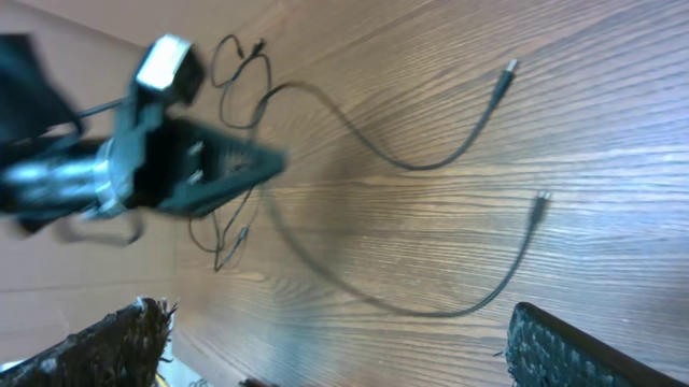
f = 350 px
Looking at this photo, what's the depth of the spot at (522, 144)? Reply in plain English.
I'd say 34.5 cm.

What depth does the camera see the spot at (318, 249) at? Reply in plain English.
55.1 cm, roughly.

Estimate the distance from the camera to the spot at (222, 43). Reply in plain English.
It's roughly 84.6 cm from the lens.

